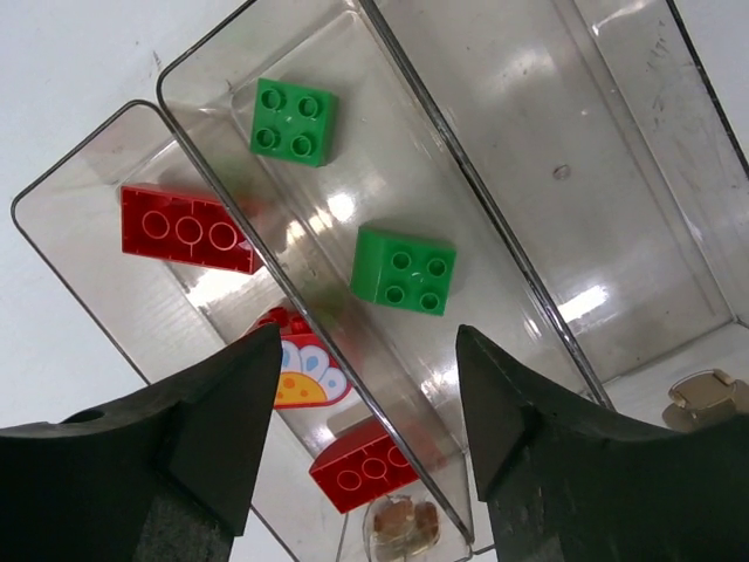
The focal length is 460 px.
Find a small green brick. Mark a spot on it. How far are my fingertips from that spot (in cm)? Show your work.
Where the fingertips would meet: at (366, 336), depth ~ 14.9 cm
Small green brick: at (295, 116), depth ~ 19.3 cm
Ahead = object depth - fingertip depth = 19.3 - 14.9 = 4.4 cm
Right of the fingertips ~ -3.2 cm
Down from the fingertips ~ -8.7 cm
Total distance = sqrt(ahead**2 + right**2 + down**2) = sqrt(4.4**2 + (-3.2)**2 + (-8.7)**2) = 10.3 cm
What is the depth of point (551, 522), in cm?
6.7
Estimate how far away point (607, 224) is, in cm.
21.5
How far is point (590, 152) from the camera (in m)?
0.207
